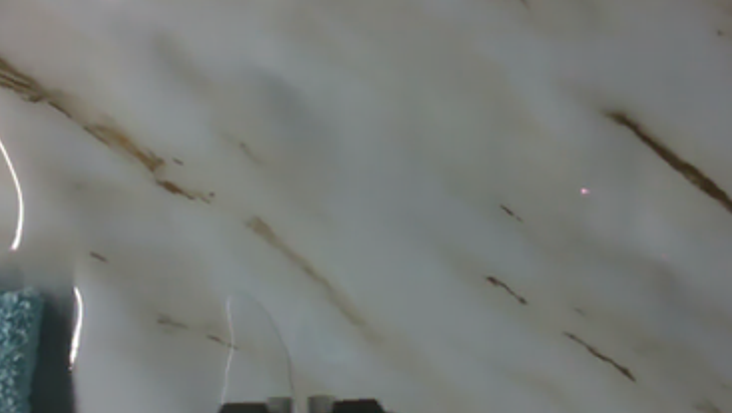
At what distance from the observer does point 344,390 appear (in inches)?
16.58

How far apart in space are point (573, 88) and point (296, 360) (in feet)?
0.592

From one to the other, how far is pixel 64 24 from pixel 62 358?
0.155 m

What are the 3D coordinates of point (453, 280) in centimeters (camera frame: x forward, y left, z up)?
(42.2, -4.1, -3.4)

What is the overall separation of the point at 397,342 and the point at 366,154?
0.289ft

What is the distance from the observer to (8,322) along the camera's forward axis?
0.384m

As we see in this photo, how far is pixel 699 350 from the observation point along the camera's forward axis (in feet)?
1.407

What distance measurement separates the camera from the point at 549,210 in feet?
1.391

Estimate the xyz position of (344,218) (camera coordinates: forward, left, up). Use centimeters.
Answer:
(41.9, 1.0, -0.6)

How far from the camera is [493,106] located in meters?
0.422

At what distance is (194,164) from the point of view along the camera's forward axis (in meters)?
0.416

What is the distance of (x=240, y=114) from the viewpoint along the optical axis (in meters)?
0.416

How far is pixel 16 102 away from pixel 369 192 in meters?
0.170

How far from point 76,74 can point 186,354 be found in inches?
5.50

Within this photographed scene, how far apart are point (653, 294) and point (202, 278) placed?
0.209m

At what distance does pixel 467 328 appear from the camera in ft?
1.389

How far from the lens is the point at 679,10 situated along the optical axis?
1.399 feet

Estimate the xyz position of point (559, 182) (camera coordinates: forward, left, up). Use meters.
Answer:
(0.424, -0.090, 0.011)
